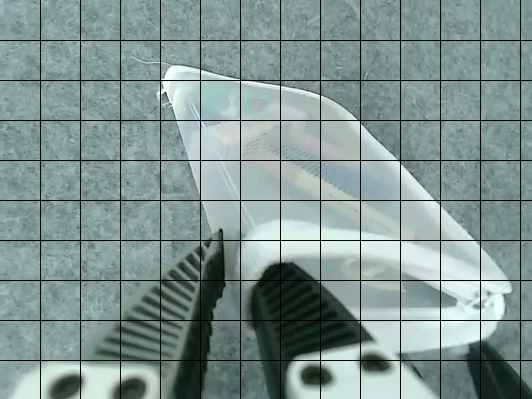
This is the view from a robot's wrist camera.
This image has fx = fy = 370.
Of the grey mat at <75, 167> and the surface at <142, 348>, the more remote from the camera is the grey mat at <75, 167>.
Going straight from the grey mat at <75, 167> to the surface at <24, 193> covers 4 centimeters.
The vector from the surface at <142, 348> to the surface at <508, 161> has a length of 40 centimeters.
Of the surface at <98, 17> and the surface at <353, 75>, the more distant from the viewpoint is the surface at <353, 75>.
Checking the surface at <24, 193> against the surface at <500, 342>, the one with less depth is the surface at <24, 193>.
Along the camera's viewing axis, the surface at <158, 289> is 10 centimeters out.
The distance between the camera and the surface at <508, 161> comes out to 37 centimeters.
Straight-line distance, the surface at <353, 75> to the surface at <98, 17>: 21 centimeters.
